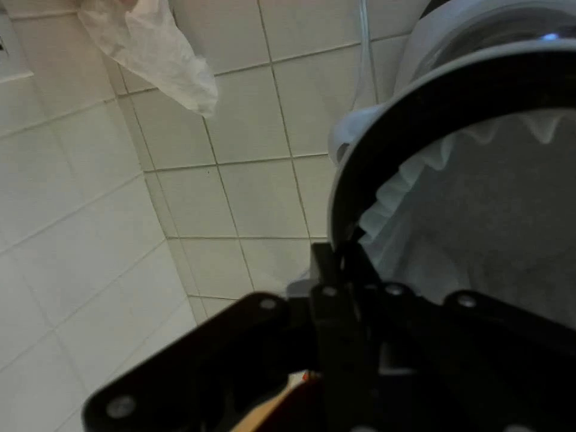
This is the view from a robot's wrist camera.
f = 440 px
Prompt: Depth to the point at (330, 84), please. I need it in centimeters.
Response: 47.8

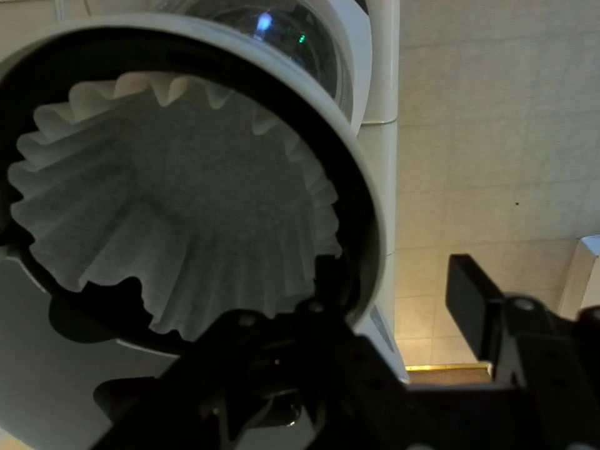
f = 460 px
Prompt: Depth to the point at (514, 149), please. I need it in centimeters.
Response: 139.5

